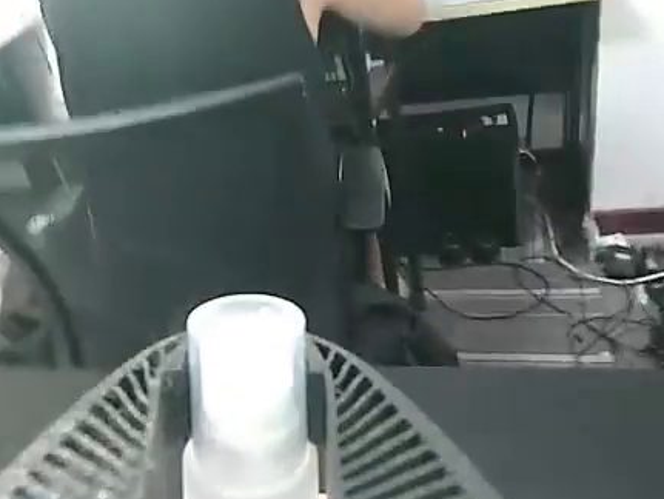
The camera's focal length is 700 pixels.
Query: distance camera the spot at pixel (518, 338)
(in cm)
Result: Roughly 159.8 cm from the viewpoint.
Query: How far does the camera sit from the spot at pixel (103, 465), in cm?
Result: 9.5 cm, roughly.
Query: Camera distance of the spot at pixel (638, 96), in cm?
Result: Estimated at 163.1 cm.
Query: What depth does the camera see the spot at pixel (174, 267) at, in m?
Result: About 0.873 m.
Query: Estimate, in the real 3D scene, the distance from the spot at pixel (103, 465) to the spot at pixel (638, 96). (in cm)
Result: The distance is about 173.8 cm.
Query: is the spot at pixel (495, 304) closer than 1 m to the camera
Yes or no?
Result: no
